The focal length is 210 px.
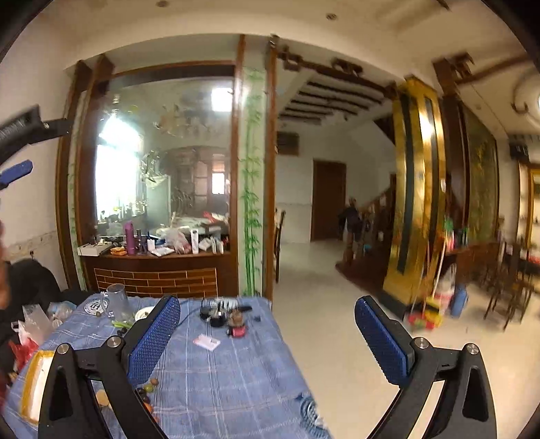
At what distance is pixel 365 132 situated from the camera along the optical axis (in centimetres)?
447.6

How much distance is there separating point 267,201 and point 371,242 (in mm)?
2639

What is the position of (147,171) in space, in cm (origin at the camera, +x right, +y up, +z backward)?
(-89.8, 36.7, -135.8)

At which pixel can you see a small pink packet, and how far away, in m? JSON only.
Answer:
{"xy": [206, 342], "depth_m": 0.599}

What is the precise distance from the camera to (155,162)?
1.36 m

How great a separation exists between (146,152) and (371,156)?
4870 millimetres

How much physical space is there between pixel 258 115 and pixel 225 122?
0.25m

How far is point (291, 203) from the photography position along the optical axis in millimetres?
4889

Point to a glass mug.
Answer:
(117,302)

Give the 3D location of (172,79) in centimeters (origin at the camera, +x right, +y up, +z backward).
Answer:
(-75.3, 111.5, -127.3)

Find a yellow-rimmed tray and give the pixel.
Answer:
(35, 387)

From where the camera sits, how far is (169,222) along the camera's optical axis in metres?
1.46

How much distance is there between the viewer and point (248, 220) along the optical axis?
1.55 m

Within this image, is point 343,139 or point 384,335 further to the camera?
point 343,139

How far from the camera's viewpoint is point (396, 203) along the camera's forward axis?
6.724 ft

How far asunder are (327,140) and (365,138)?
3.136 ft

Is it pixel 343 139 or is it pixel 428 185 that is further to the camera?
pixel 343 139

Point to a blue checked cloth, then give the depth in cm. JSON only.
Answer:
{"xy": [229, 377], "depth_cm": 45.5}

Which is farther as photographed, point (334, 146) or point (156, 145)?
point (334, 146)

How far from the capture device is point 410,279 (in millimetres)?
1792

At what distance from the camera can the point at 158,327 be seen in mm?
77
